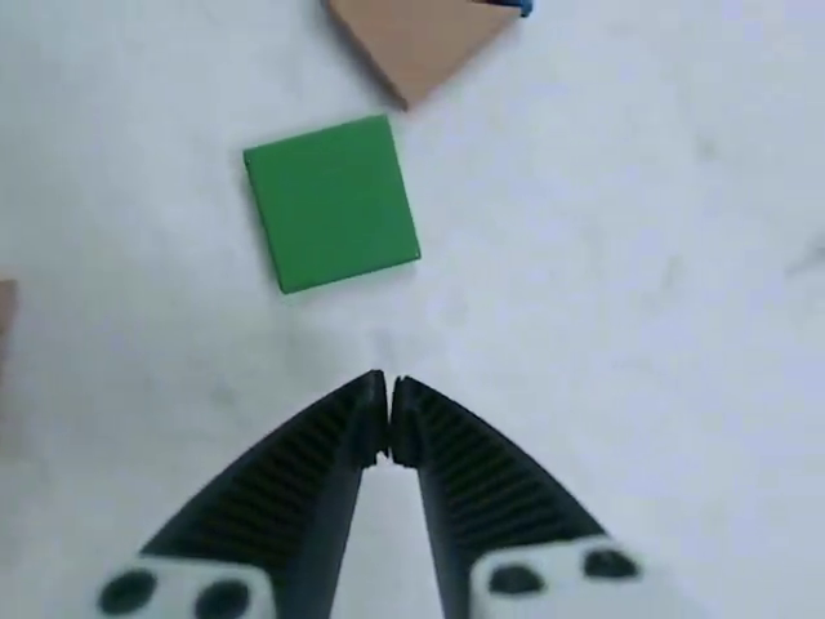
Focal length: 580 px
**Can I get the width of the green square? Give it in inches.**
1.4

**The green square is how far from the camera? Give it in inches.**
5.5

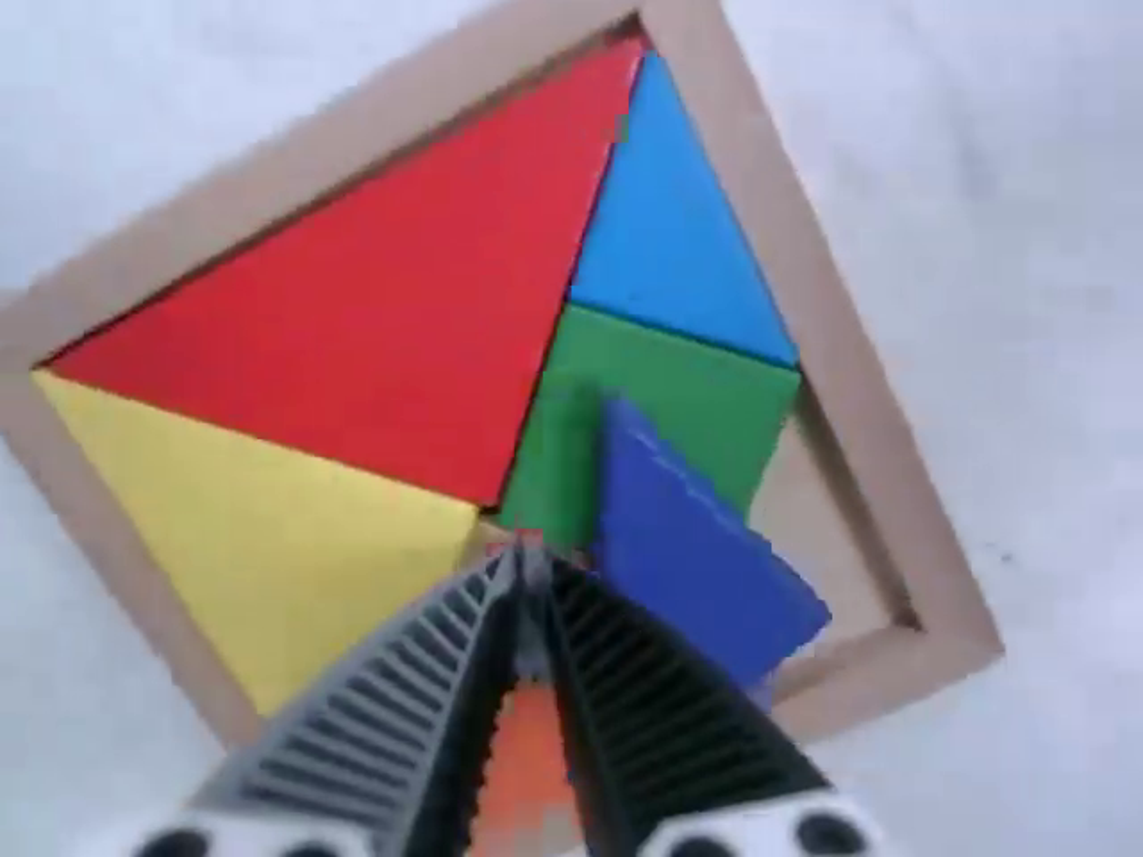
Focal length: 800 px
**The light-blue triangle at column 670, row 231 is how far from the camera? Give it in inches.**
4.2

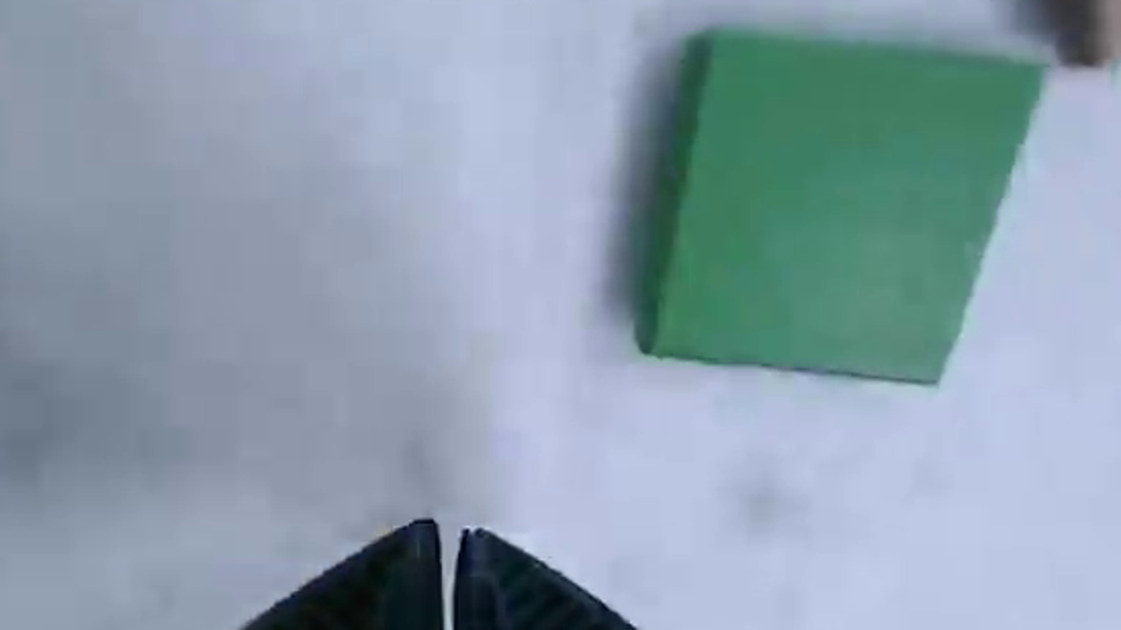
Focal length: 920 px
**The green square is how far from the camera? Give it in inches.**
3.9

